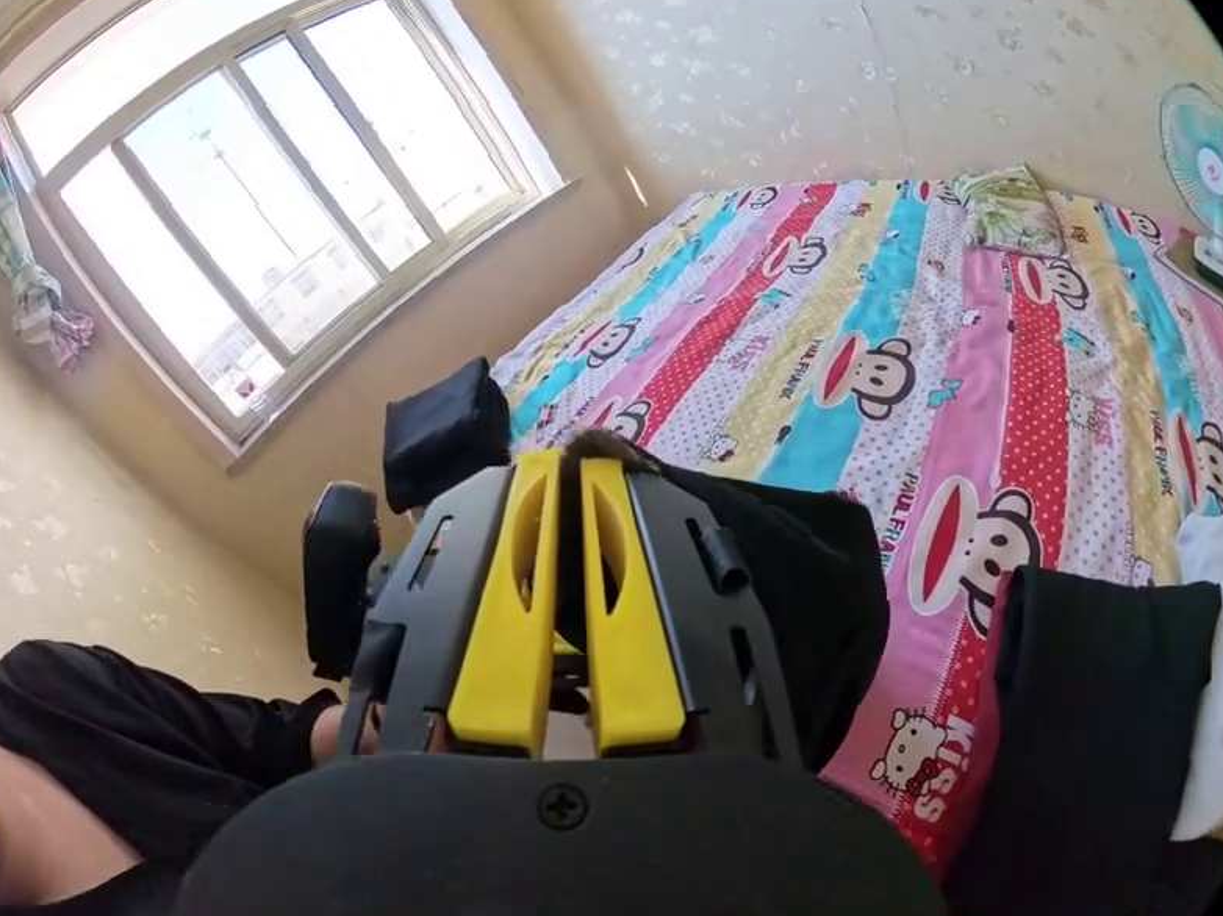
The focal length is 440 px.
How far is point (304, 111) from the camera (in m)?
1.099
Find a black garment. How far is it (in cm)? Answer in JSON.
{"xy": [438, 436], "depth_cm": 83.4}
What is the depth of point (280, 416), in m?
1.248
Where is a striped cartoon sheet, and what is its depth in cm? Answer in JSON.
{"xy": [945, 400], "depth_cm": 46.5}
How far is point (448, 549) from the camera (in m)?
0.087
